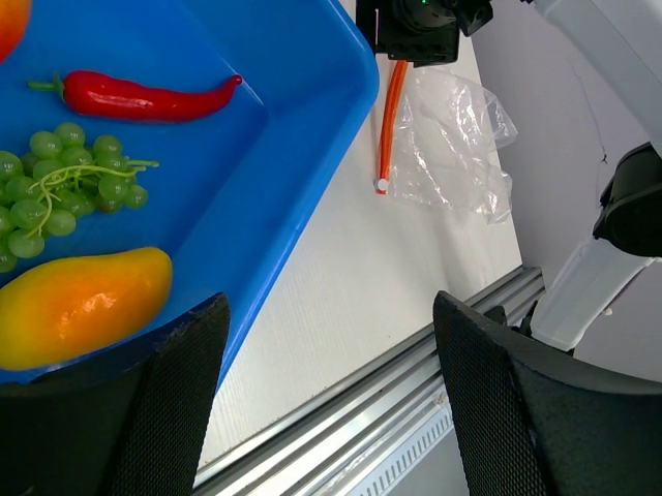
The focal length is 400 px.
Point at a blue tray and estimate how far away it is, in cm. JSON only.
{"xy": [238, 185], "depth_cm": 36.4}
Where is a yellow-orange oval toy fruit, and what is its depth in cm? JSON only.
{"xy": [69, 307], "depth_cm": 23.9}
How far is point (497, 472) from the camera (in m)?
0.091
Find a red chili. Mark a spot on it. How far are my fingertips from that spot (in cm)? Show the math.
Where the fingertips would meet: at (327, 294), depth ≈ 14.9 cm
Red chili: at (93, 93), depth ≈ 29.0 cm
Forward = object depth - fingertip depth = 29.0 - 14.9 = 14.1 cm
Right of the fingertips ≈ -17.1 cm
Down from the fingertips ≈ -12.8 cm
Total distance = √(forward² + right² + down²) = √(14.1² + (-17.1)² + (-12.8)²) = 25.6 cm
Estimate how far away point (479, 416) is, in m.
0.101
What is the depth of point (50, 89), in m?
0.285
